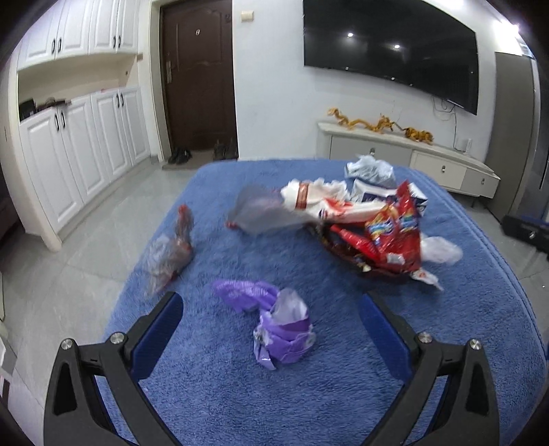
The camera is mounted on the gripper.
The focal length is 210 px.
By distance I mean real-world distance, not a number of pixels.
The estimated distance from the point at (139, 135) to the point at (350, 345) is two hundred forty centimetres.
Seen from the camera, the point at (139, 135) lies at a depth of one hundred seventy-two centimetres.
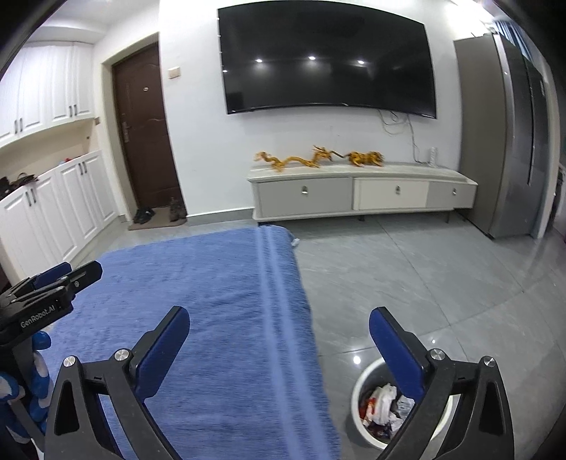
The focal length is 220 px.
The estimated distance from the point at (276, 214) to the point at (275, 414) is one hundred twenty-two centimetres.
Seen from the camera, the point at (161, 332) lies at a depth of eight centimetres.
